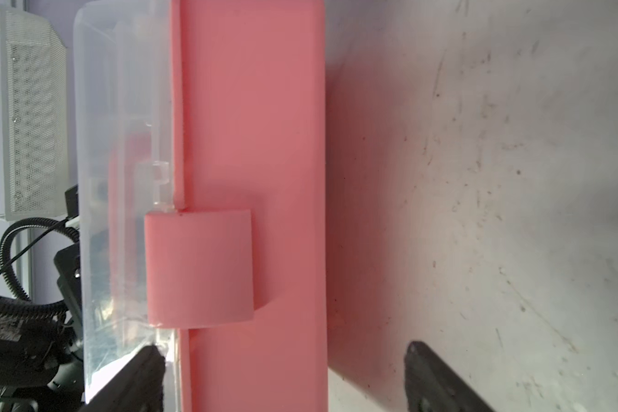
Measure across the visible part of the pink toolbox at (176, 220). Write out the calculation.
Real size ≈ 12.3 cm
Opposite edges: (80, 221), (324, 219)
Apparent size = √((324 - 80)² + (221 - 219)²) = 244 px
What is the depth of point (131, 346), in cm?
15.4
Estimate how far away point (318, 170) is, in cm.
14.4
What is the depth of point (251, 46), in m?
0.139
